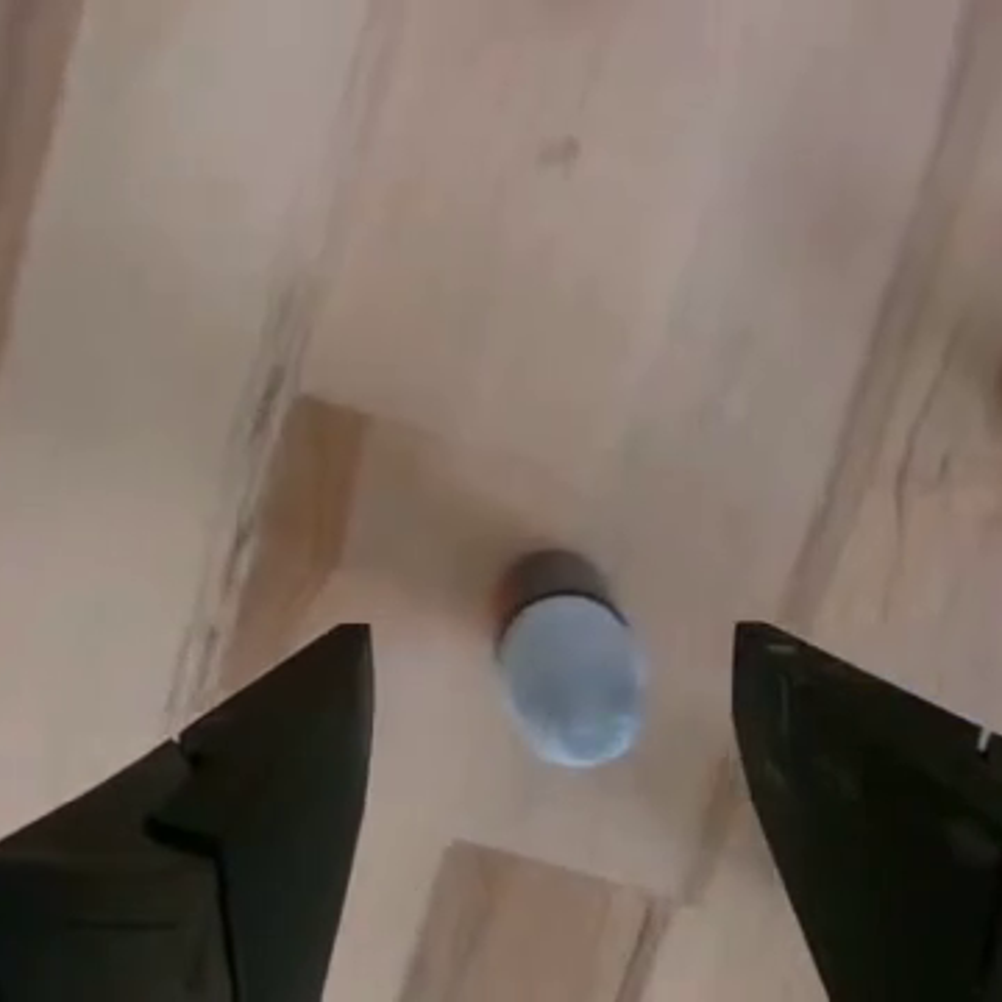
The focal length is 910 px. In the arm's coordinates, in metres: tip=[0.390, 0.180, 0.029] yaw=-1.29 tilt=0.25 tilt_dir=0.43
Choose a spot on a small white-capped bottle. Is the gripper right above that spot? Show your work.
Small white-capped bottle: at (566, 669)
Going straight down, the gripper lands at: (568, 657)
Error right in the image ≈ 0.000 m
Error up in the image ≈ -0.002 m
Image right, in the arm's axes = (cos(yaw), sin(yaw)) = (cos(-1.29), sin(-1.29)) = (0.277, -0.961)
Image up, in the arm's axes = (-sin(yaw), cos(yaw)) = (0.961, 0.277)
Move = error right * image right + error up * image up = 0.000 * (0.277, -0.961) + (-0.002) * (0.961, 0.277) = (-0.002, -0.001) m
Goal = tip + move = (0.390, 0.180) + (-0.002, -0.001) = (0.388, 0.179) m
Distance to move = sqrt((-0.002)^2 + (-0.001)^2) = 0.002 m
Lined up (within 0.02 m)? 0.002 < 0.02, so yes
